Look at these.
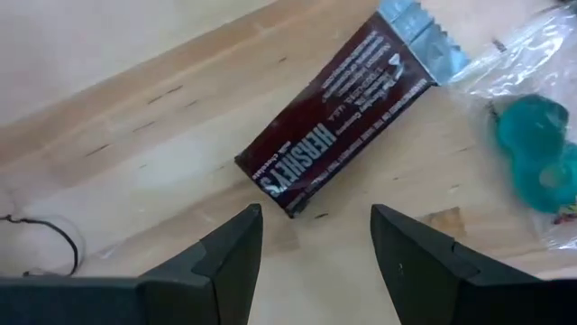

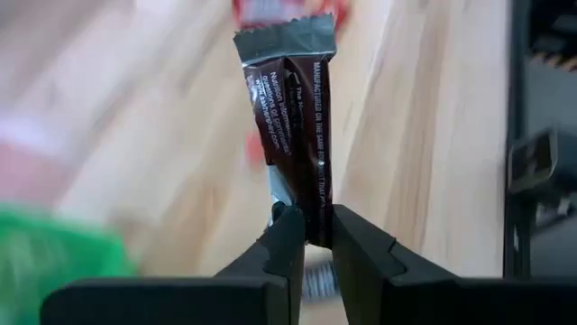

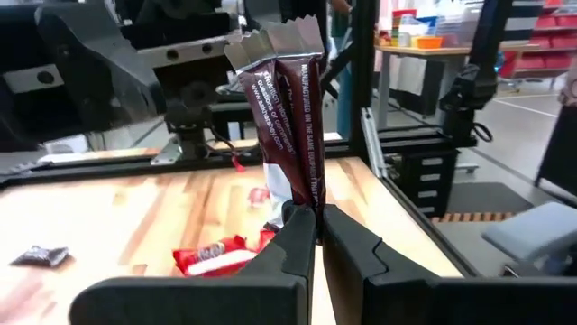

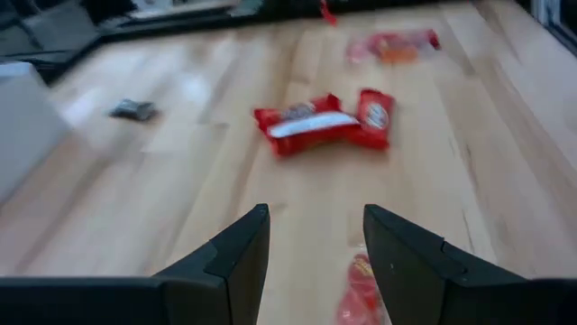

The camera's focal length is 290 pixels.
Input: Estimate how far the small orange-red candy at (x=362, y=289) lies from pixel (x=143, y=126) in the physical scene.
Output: I'd say 30.5 cm.
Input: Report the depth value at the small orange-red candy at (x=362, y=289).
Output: 17.5 cm from the camera.
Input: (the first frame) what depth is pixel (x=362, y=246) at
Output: Somewhere near 11.6 cm.
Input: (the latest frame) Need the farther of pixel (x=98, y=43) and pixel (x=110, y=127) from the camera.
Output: Pixel (x=98, y=43), it's more distant.
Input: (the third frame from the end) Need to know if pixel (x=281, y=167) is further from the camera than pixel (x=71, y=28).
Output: no
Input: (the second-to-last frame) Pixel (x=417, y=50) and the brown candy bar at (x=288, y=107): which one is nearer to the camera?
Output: It looks like the brown candy bar at (x=288, y=107) is nearer.
